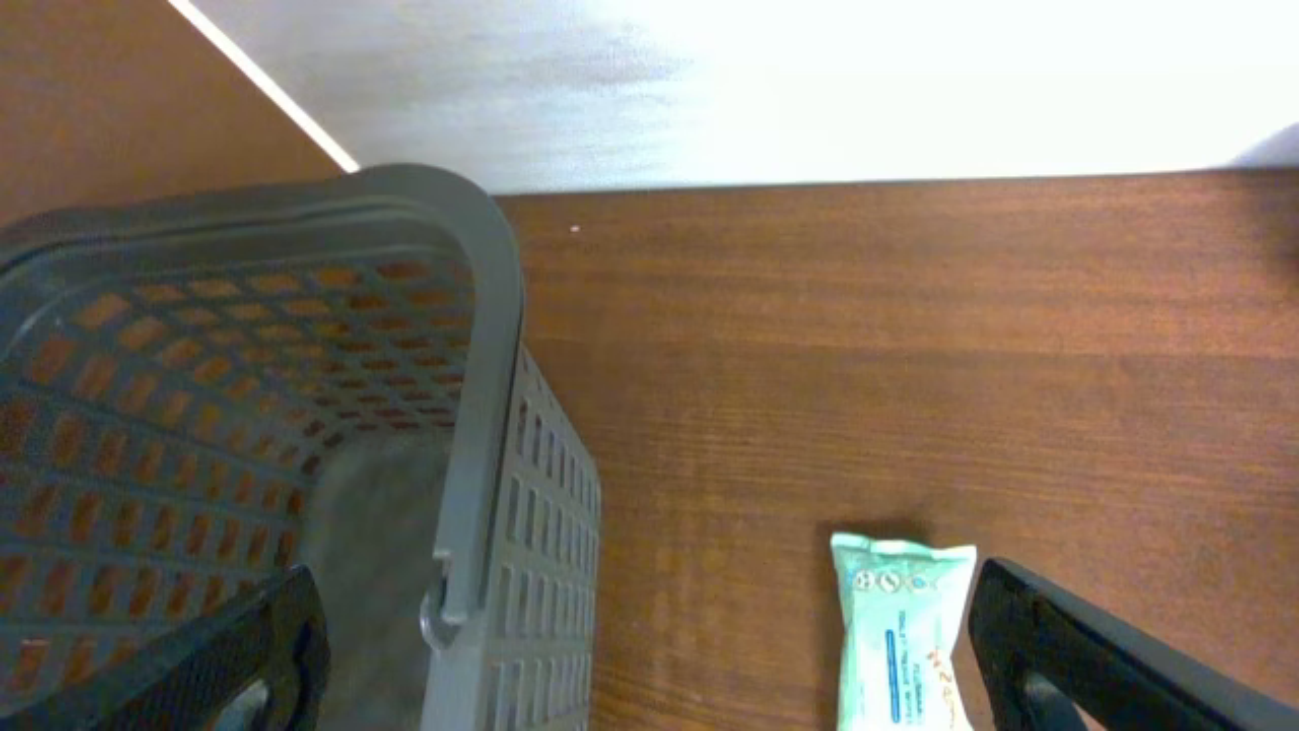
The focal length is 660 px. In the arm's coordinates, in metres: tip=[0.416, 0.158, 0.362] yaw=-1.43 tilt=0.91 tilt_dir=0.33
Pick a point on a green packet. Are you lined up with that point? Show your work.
Green packet: at (904, 579)
Where the gripper would land if lowered vertically: (784, 655)
Offset right in the image ≈ 0.077 m
Offset up in the image ≈ 0.042 m
Image right, in the arm's axes = (cos(yaw), sin(yaw)) = (cos(-1.43), sin(-1.43)) = (0.140, -0.990)
Image up, in the arm's axes = (-sin(yaw), cos(yaw)) = (0.990, 0.140)
Move = offset right × image right + offset up × image up = 0.077 × (0.140, -0.990) + 0.042 × (0.990, 0.140) = (0.052, -0.070) m
Target = tip + move = (0.416, 0.158) + (0.052, -0.070) = (0.468, 0.088) m
Distance to move = √(0.052² + (-0.070)²) = 0.087 m
Lined up (within 0.02 m)? 0.087 ≥ 0.02, so no
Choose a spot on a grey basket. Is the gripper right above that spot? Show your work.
Grey basket: at (258, 327)
Where the gripper would land if lowered vertically: (784, 655)
Offset right in the image ≈ -0.268 m
Offset up in the image ≈ 0.163 m
Image right, in the arm's axes = (cos(yaw), sin(yaw)) = (cos(-1.43), sin(-1.43)) = (0.140, -0.990)
Image up, in the arm's axes = (-sin(yaw), cos(yaw)) = (0.990, 0.140)
Move = offset right × image right + offset up × image up = -0.268 × (0.140, -0.990) + 0.163 × (0.990, 0.140) = (0.124, 0.288) m
Target = tip + move = (0.416, 0.158) + (0.124, 0.288) = (0.540, 0.446) m
Distance to move = √(0.124² + 0.288²) = 0.314 m
Lined up (within 0.02 m)? 0.314 ≥ 0.02, so no
